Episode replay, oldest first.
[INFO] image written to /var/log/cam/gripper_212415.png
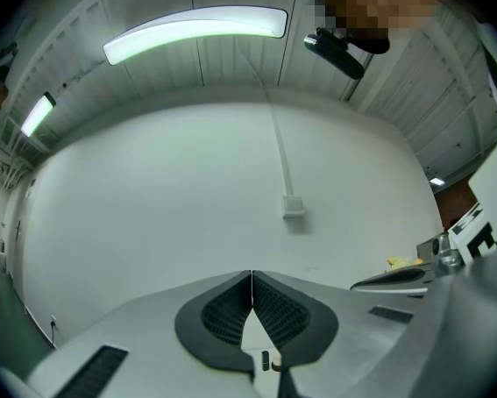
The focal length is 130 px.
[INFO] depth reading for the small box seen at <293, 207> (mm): 530
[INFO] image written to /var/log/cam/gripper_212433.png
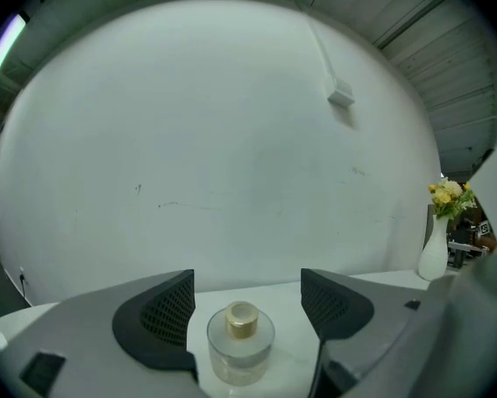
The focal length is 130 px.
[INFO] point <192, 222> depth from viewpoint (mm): 259
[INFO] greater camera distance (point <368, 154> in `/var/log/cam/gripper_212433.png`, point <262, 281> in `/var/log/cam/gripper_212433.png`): point <368, 154> in `/var/log/cam/gripper_212433.png`
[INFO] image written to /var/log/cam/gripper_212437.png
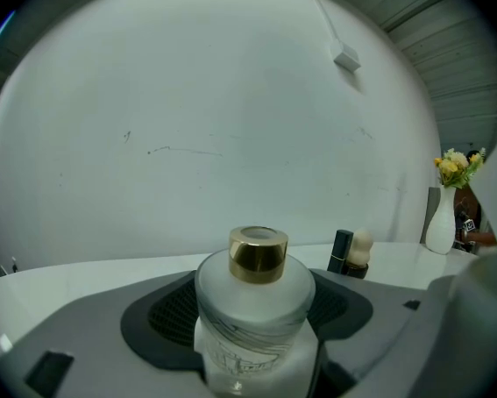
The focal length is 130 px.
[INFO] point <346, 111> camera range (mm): 268
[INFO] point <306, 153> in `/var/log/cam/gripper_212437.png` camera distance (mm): 257
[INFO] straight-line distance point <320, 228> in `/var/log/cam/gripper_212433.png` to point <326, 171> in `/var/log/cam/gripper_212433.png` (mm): 146
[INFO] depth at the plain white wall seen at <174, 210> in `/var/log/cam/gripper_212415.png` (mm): 545
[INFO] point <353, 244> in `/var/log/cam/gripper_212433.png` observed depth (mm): 321
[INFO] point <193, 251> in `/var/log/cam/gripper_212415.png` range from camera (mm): 484
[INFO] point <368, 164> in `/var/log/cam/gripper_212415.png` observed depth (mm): 739
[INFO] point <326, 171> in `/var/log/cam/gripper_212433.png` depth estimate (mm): 310
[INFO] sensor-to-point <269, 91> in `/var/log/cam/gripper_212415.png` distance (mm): 1010
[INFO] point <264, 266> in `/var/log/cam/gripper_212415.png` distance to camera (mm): 472
